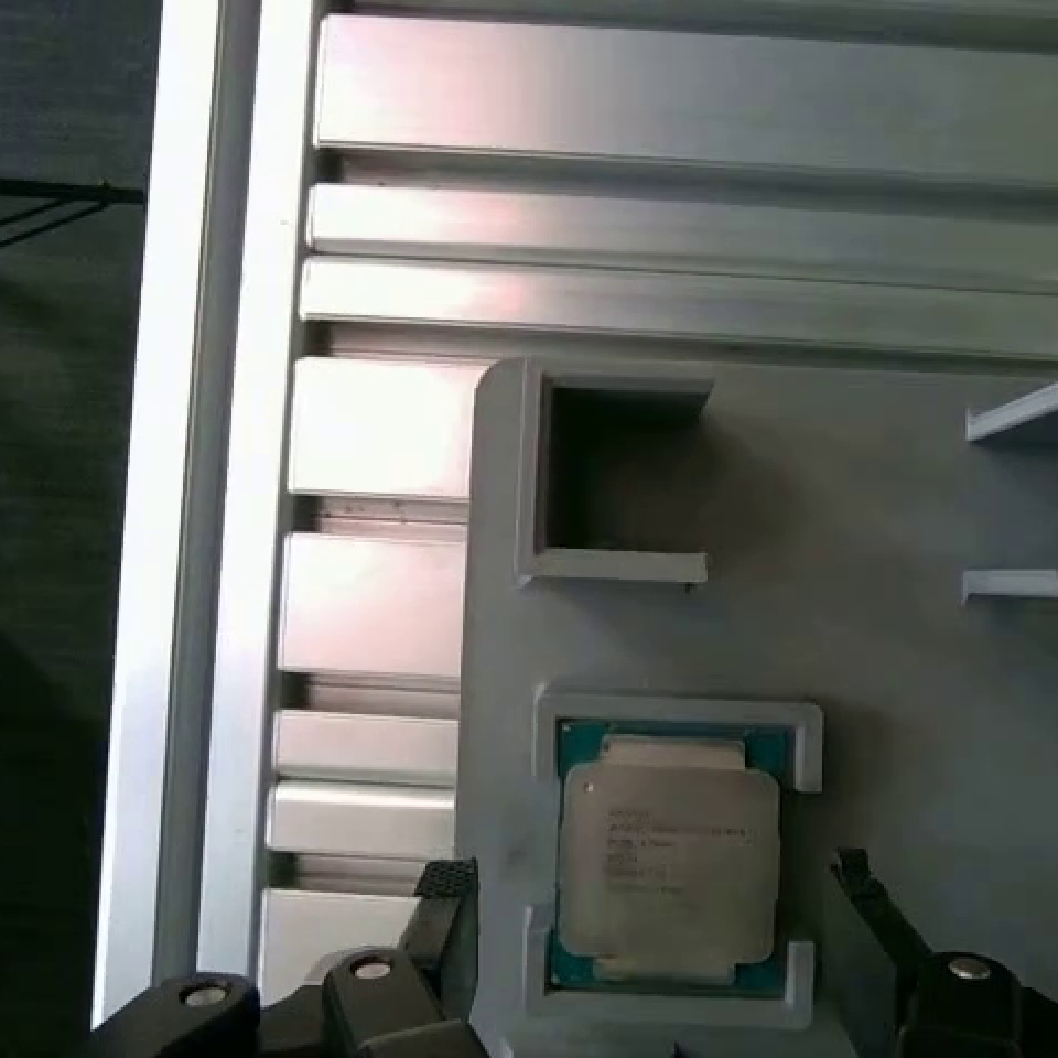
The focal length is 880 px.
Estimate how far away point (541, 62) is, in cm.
19.9
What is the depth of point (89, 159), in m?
1.080
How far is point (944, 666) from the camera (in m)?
0.188
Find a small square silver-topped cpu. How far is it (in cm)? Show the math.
Pixel: (668, 880)
Endpoints: (664, 977), (675, 739)
Apparent size = √((675 − 664)² + (977 − 739)²) = 238 px
Actual size ≈ 4.7 cm
Depth = focal length × actual size ÷ apparent size = 880 × 4.7 ÷ 238 = 17.4 cm
